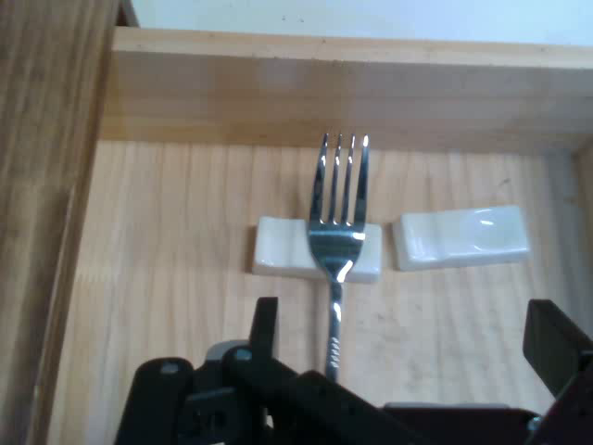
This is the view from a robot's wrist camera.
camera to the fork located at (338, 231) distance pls About 32.1 centimeters.
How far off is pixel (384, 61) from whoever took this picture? About 29.0 centimeters.
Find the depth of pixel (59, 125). About 23.9 centimeters.
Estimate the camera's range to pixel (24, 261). About 21.7 centimeters.
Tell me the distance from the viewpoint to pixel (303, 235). About 32.5 centimeters.
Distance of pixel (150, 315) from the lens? About 32.1 centimeters.
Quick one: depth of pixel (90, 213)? About 34.5 centimeters.
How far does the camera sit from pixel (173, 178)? About 35.5 centimeters.
